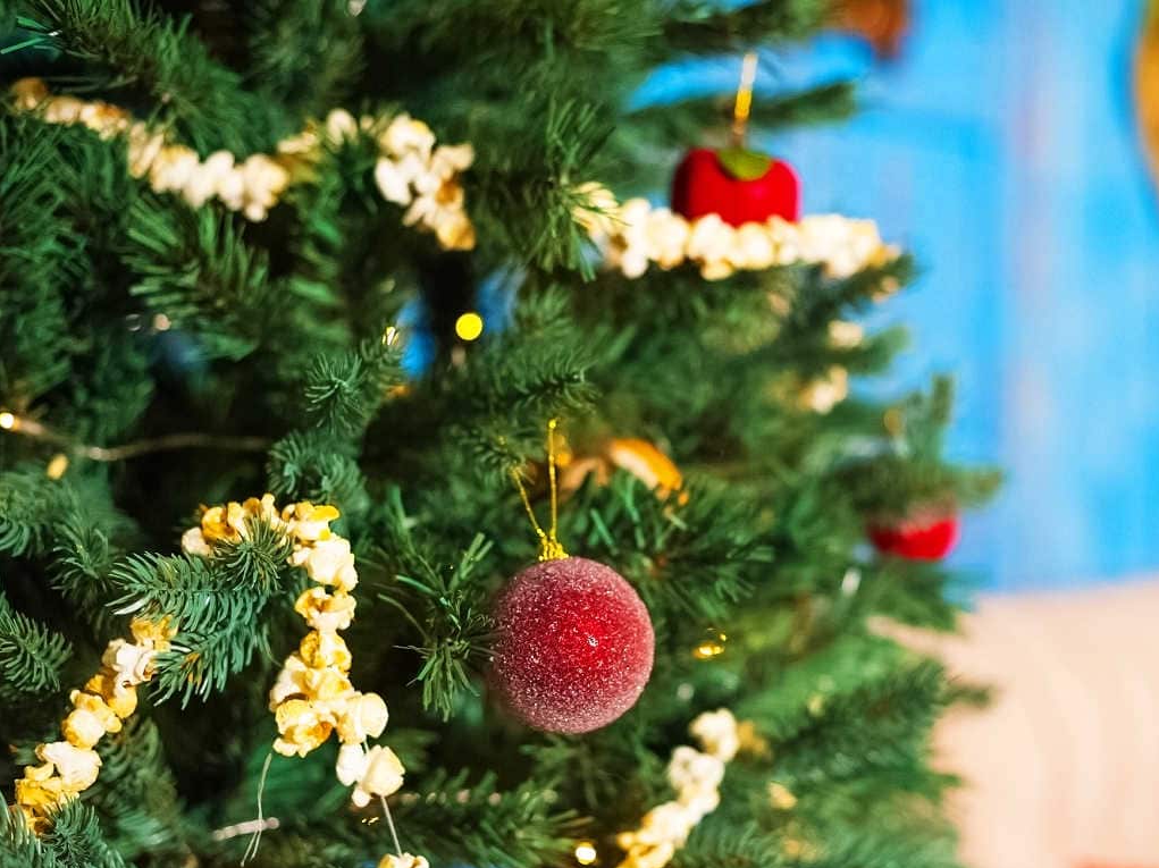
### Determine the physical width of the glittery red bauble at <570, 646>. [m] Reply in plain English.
0.061 m or so.

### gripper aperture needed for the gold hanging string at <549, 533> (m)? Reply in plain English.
That'd be about 0.012 m.

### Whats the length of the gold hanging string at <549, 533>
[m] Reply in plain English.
Maybe 0.050 m.

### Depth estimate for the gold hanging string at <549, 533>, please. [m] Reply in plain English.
The depth is 0.644 m.

